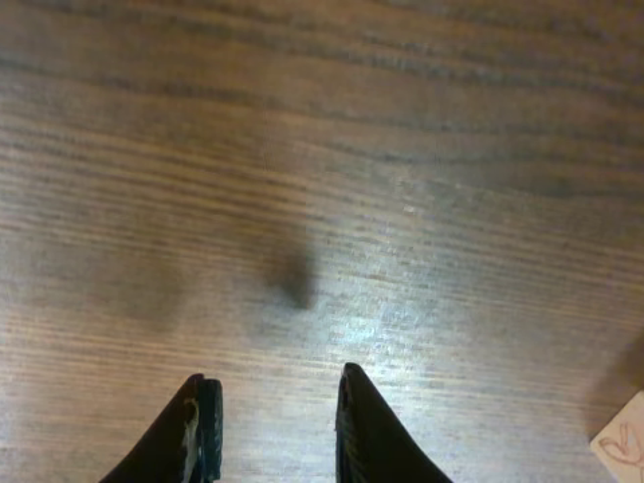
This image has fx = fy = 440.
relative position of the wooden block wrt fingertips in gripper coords Right 11.9 centimetres; down 4.4 centimetres; forward 2.3 centimetres
